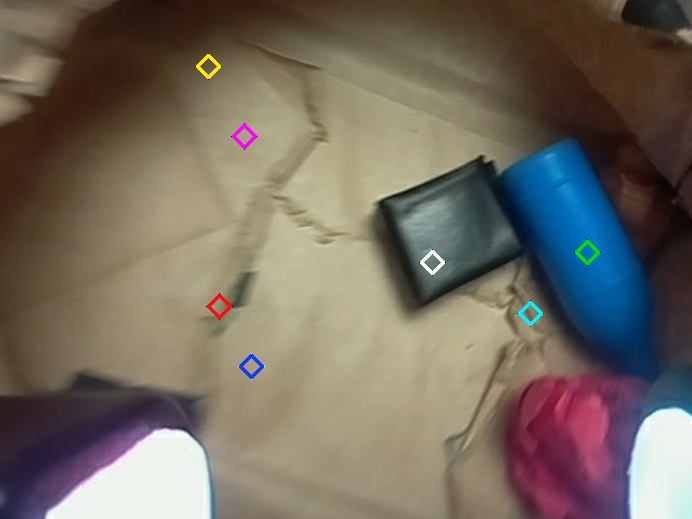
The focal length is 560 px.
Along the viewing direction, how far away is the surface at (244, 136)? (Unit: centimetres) 26.0 cm.
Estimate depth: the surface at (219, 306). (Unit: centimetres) 24.5 cm.
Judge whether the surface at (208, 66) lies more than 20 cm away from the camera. Yep.
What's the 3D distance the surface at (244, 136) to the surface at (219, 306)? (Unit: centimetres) 7.9 cm.
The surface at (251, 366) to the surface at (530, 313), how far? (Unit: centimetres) 13.0 cm.
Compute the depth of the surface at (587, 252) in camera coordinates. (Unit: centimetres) 22.7 cm.
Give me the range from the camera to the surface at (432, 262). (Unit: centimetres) 23.6 cm.
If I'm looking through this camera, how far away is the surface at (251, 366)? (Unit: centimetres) 24.2 cm.
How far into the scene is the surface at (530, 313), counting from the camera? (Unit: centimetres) 26.1 cm.
